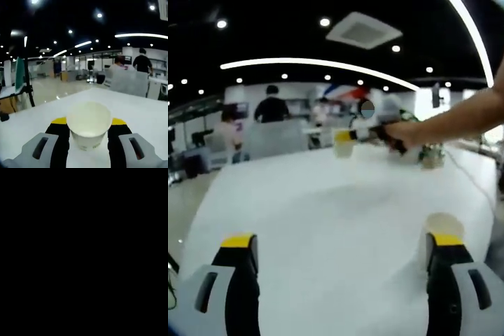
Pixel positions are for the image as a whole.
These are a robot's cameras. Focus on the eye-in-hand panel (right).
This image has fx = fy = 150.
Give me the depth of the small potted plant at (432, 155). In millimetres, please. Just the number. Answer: 711
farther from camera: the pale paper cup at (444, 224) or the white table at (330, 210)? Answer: white table
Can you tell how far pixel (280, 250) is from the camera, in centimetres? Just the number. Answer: 26.5
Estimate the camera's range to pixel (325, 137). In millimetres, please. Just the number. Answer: 2868
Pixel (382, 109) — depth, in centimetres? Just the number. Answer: 34.9
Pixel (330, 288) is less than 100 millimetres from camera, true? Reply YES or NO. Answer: NO.
